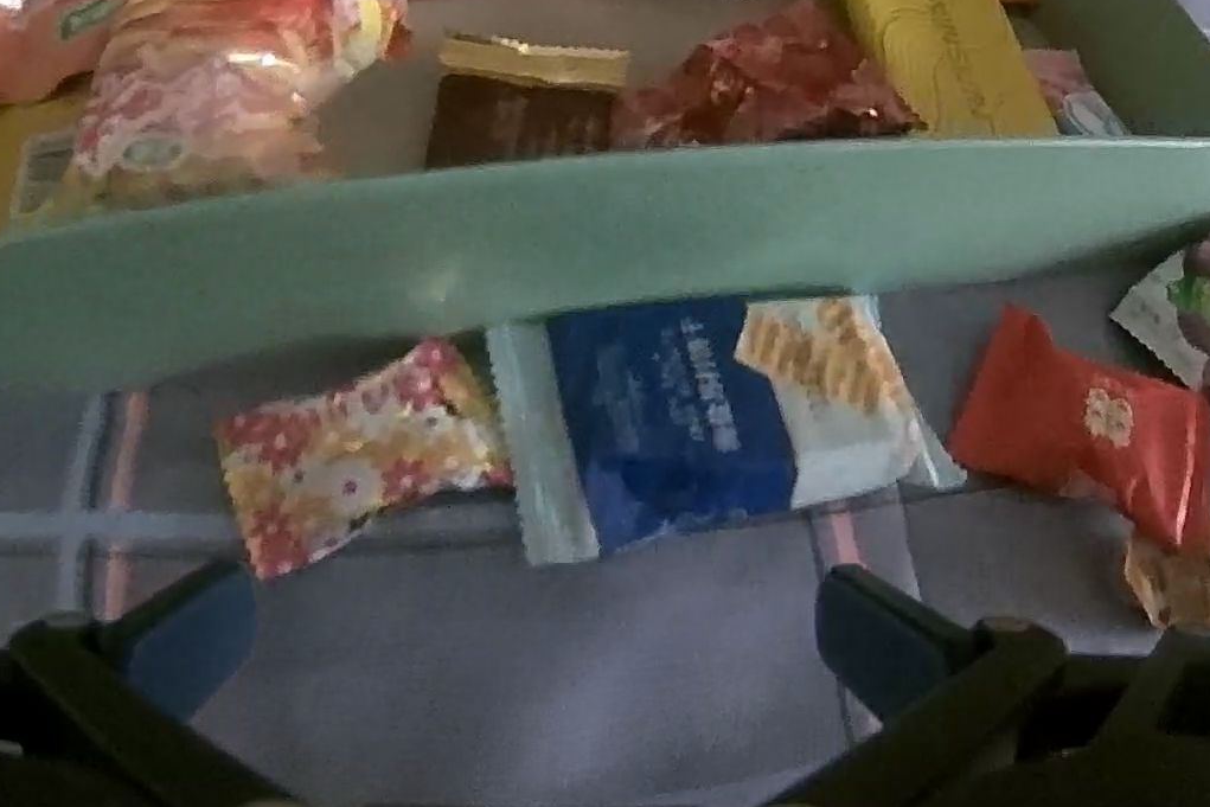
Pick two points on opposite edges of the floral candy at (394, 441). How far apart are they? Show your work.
True size: about 5.8 cm
Endpoints: (231, 506), (493, 403)
Apparent size = sqrt((493 - 231)^2 + (506 - 403)^2) = 282 px
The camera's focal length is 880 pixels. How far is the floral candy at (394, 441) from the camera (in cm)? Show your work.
Depth = focal length * true size / apparent size = 880 * 5.8 / 282 = 18.1 cm
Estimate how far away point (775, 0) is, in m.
0.256
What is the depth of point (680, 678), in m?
0.161
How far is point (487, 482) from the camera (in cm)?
17.3
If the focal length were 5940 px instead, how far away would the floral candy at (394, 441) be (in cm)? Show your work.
Depth = focal length * true size / apparent size = 5940 * 5.8 / 282 = 122.2 cm
